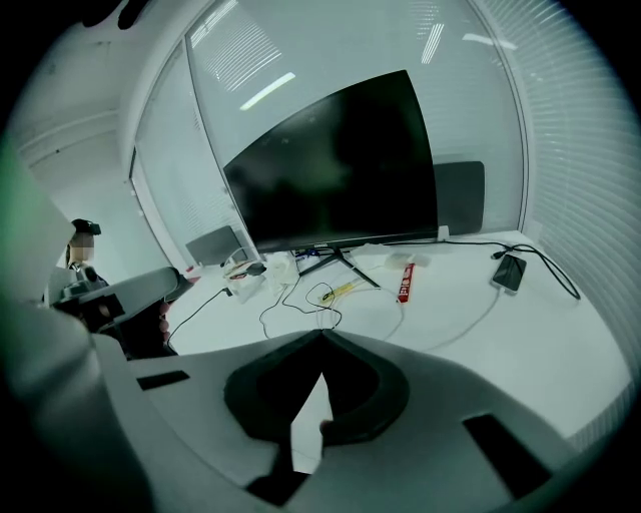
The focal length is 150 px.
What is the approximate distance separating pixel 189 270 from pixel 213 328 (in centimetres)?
126.5

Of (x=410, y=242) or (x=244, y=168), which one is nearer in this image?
(x=244, y=168)

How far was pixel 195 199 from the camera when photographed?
2.614 feet

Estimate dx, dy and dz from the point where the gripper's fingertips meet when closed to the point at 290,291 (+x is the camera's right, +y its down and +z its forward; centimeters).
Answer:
(-10.2, 6.9, 38.3)

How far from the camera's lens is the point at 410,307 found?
0.296 meters

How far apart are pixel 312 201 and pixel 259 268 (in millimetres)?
358

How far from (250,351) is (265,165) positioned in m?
0.468

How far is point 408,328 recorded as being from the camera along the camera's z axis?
25.7cm

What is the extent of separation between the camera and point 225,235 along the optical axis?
814mm

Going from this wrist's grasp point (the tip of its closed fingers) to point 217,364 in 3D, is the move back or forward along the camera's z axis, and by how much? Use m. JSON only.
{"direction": "back", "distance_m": 0.057}

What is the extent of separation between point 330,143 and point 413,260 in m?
0.391

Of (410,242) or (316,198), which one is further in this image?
(410,242)

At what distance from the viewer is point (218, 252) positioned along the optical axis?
0.938m

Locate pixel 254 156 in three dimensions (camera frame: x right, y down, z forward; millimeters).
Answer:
(-208, -296, 387)

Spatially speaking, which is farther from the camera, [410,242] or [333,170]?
[410,242]

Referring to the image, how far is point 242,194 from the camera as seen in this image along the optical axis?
481 millimetres

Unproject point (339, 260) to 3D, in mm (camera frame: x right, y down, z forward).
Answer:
(56, 20, 537)

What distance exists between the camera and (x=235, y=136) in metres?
0.520

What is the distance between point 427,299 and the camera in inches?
11.58

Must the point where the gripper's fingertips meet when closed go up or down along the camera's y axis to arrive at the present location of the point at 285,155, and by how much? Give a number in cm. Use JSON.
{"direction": "up", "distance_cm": 31.5}

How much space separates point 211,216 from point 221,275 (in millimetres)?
376

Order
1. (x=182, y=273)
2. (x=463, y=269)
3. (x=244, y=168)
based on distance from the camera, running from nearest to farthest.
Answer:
(x=463, y=269) < (x=244, y=168) < (x=182, y=273)

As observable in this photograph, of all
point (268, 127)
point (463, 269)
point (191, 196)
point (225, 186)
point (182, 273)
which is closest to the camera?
point (463, 269)

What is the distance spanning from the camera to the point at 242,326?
0.405m

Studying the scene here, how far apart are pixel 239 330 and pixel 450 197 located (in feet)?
2.510

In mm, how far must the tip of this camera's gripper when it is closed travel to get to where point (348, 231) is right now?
319

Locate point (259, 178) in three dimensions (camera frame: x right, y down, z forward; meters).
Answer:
(-0.198, -0.236, 0.421)
